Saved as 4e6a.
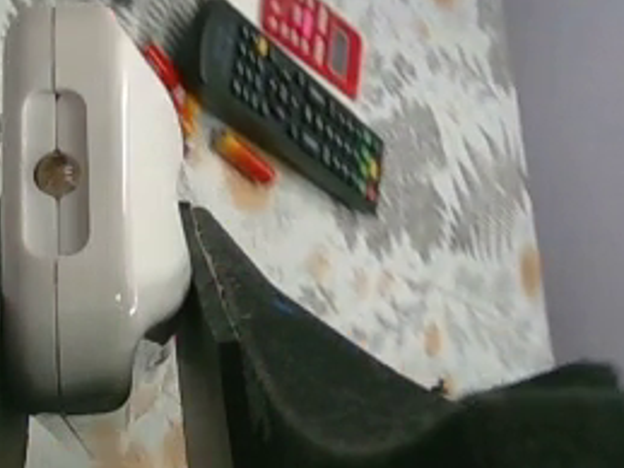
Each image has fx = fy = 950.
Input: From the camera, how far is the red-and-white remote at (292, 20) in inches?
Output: approximately 19.3 inches
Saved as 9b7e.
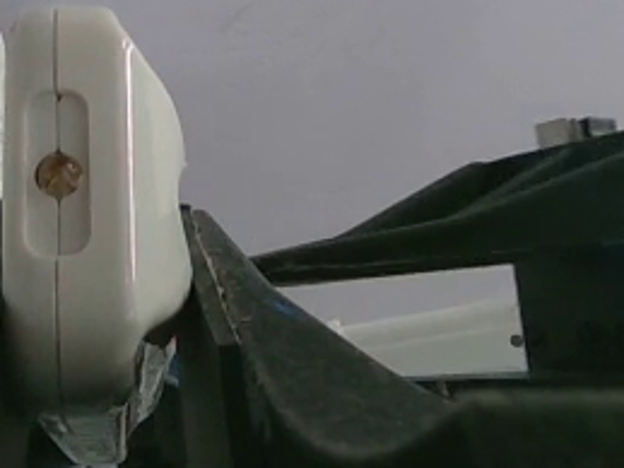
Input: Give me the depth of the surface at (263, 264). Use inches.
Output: approximately 6.9 inches
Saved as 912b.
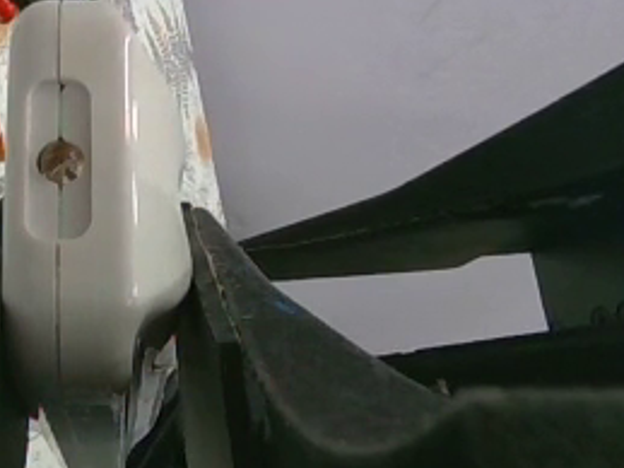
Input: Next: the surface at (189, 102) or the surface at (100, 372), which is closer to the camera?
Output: the surface at (100, 372)
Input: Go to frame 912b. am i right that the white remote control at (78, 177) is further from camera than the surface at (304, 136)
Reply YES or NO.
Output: NO
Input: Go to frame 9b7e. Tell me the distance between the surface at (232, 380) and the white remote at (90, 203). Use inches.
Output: approximately 1.1 inches
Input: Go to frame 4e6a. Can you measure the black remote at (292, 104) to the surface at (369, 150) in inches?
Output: approximately 3.4 inches
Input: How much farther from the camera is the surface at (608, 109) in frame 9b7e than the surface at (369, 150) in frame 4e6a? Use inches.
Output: 11.3 inches
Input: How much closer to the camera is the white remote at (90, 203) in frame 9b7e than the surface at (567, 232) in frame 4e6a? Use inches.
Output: 29.0 inches
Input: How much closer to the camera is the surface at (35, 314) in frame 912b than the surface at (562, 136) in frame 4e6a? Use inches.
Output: 28.6 inches
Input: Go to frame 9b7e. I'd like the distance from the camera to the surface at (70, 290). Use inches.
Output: approximately 3.9 inches
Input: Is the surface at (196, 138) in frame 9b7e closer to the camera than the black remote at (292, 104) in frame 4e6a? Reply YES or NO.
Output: NO
